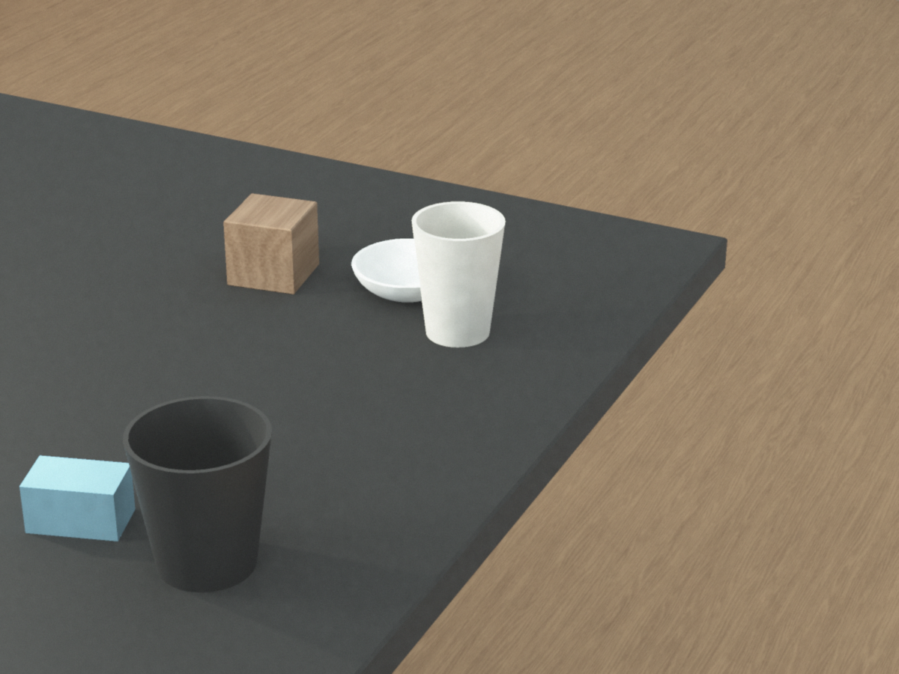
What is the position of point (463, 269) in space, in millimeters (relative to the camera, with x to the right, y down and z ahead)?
(10, -48, 1292)

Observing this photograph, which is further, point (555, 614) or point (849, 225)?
point (849, 225)

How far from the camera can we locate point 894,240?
326.2 centimetres

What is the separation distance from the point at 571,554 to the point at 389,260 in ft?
3.459

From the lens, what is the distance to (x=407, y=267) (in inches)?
56.35

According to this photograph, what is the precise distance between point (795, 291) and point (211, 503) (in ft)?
7.159

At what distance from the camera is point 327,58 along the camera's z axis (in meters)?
4.090

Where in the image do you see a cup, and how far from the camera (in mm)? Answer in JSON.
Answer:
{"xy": [458, 269], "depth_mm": 1292}

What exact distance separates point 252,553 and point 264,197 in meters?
0.428

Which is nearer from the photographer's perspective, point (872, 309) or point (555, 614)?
point (555, 614)

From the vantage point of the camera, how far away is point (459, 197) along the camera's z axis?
1.566 m

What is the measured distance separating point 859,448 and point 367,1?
7.225ft

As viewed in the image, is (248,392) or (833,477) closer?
(248,392)

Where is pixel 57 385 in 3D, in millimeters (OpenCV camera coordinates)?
(-274, 34, 1279)

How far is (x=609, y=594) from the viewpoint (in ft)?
7.638

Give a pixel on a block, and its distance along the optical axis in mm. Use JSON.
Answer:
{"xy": [77, 498], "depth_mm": 1101}

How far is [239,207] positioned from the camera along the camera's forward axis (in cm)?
141.2

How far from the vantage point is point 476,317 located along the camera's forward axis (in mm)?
1319

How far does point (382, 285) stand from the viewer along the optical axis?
1365 millimetres
